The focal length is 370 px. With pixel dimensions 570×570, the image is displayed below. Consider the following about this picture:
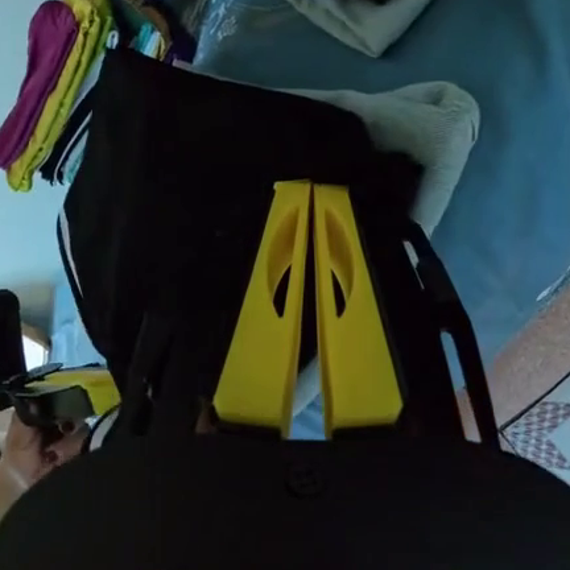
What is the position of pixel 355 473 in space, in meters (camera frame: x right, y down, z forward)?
(0.010, 0.029, 0.053)

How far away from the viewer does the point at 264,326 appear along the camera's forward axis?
80 millimetres

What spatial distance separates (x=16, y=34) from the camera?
70.6cm

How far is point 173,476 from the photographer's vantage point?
53mm

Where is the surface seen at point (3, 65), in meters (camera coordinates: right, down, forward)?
(-0.815, -0.552, 0.749)

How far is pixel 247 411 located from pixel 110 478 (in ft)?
0.09

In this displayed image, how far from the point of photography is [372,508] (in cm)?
4.9

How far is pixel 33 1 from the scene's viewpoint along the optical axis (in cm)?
66.3

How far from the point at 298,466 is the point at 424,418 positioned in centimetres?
2.6

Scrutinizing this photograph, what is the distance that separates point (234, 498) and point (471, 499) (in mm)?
34

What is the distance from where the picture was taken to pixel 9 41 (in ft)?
2.33

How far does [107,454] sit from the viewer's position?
0.183ft

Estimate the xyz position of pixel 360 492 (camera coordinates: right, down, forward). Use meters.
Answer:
(0.010, 0.031, 0.051)

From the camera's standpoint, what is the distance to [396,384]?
69 millimetres

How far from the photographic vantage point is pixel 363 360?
7.4 cm

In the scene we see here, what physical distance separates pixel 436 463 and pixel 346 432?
1.8cm
